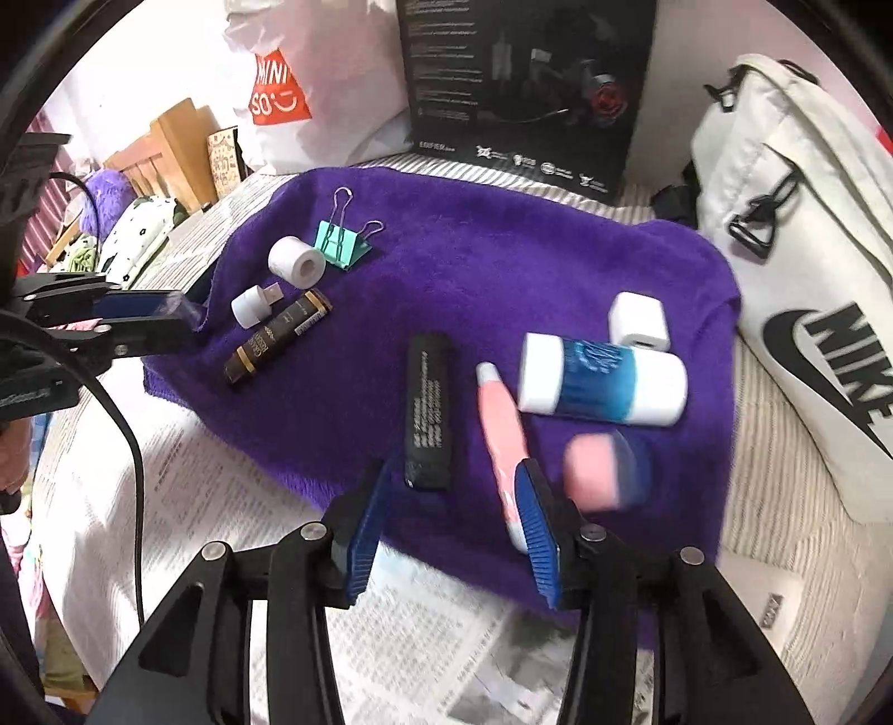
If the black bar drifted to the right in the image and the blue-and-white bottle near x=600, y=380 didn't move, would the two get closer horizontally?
yes
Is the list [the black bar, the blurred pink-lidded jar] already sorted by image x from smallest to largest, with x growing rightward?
yes
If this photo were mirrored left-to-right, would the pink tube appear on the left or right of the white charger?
right
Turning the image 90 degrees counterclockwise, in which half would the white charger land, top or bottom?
top
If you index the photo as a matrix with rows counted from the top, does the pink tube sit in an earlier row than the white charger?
no
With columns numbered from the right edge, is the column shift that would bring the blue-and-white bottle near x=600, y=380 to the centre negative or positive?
positive
